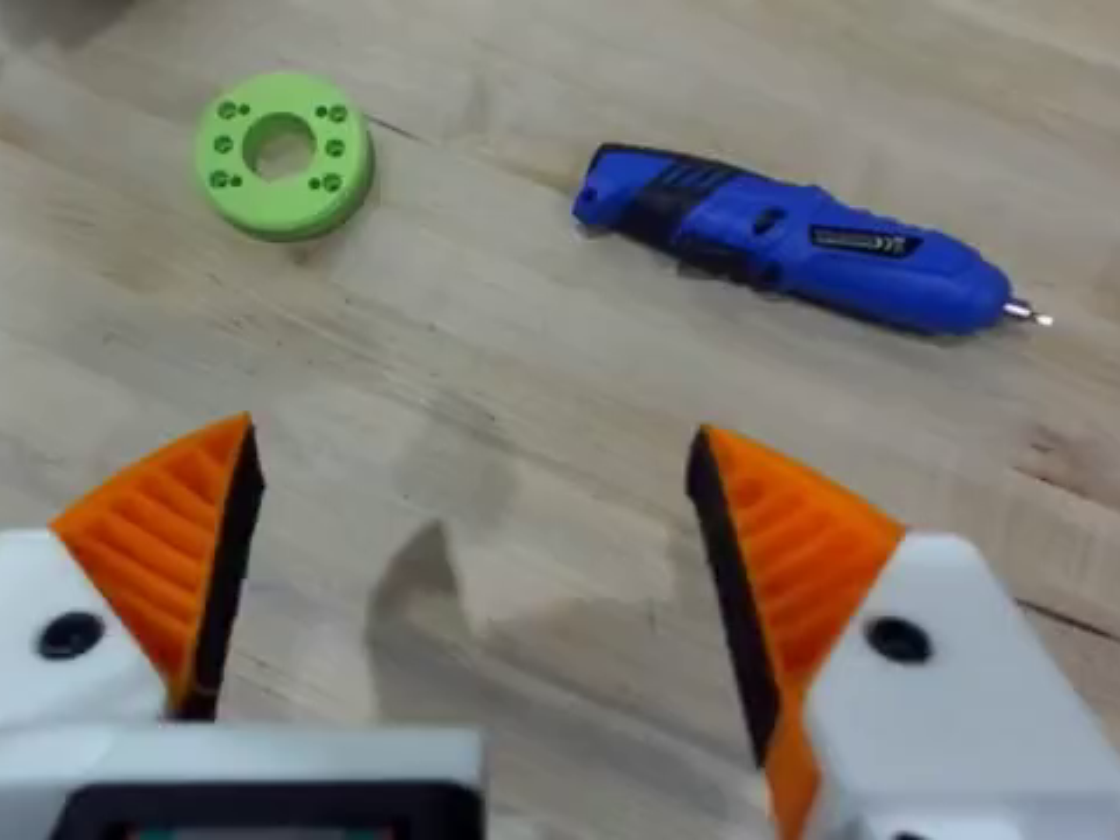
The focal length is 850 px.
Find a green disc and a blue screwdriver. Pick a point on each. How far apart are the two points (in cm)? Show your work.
Green disc: at (288, 208), depth ≈ 42.7 cm
Blue screwdriver: at (766, 232), depth ≈ 39.7 cm
Difference across the image ≈ 22.9 cm
Depth difference = 42.7 - 39.7 = 3.0 cm
Distance = √(difference across the image² + depth difference²) = √(22.9² + 3.0²) = 23.1 cm
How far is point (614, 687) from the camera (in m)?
0.394
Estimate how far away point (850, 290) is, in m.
0.399
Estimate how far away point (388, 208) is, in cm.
44.6
